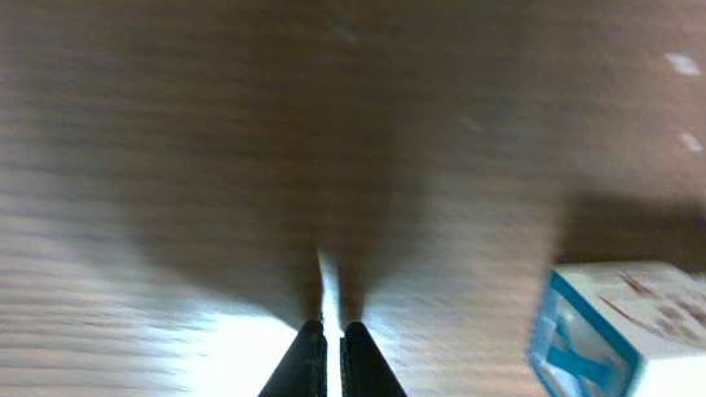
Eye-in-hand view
How far into the scene is the table at (113, 155), counting from the camera?
7.7 cm from the camera.
Measure how far the end block at (635, 338) and the table at (113, 155) are from each other.
~10.4 cm
Tell me how far into the scene the end block at (635, 338) sits, measured from the camera.
8.0 cm or so.
How far does the spot at pixel (146, 360) lie from the point of view of this shot?
It's 9.6 cm away.
Now find how far the spot at pixel (242, 351) is from the spot at pixel (226, 274).
2.1 cm
Depth estimate for the spot at pixel (261, 148), please.
It's roughly 8.0 cm from the lens.
Using depth, how far is the spot at pixel (216, 233) from the spot at pixel (146, 360)?
I'd say 3.8 cm.
